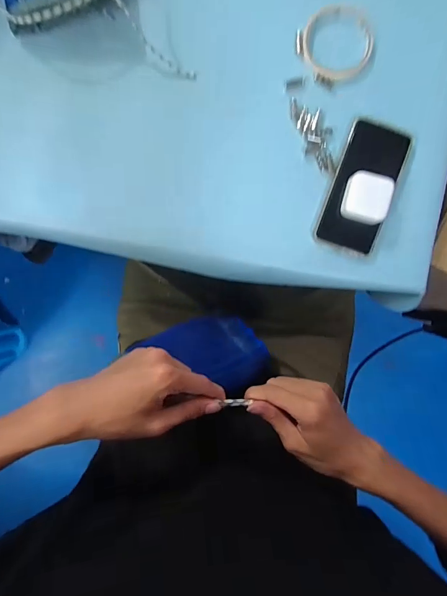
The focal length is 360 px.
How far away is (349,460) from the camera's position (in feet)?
1.192

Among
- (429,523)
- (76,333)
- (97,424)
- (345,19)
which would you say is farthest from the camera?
(76,333)

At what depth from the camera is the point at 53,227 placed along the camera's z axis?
497 millimetres

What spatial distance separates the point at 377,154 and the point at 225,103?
20.8 cm

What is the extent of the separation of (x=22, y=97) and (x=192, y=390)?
16.67 inches

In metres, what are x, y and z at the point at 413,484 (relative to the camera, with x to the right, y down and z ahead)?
(0.201, 0.198, 0.383)

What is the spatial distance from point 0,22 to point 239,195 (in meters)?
0.361

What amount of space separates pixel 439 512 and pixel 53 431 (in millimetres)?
389

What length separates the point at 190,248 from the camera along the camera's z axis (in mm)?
565

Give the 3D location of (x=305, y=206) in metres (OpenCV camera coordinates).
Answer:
(0.112, -0.125, 0.493)

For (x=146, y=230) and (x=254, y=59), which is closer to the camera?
(x=254, y=59)

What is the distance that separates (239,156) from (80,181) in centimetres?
22.3

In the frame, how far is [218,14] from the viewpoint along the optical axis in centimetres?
45.9

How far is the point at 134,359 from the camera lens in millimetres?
347

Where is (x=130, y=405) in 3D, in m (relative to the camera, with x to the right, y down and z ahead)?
(-0.084, 0.097, 0.324)

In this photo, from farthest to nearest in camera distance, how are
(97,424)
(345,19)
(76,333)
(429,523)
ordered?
(76,333)
(345,19)
(429,523)
(97,424)

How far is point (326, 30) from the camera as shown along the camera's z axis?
17.96 inches

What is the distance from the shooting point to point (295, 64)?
45.8 cm

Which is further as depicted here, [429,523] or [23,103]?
[23,103]

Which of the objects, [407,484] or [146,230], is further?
[146,230]

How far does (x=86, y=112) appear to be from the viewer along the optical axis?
475mm

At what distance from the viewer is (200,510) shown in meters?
0.408

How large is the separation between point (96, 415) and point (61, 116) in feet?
1.258
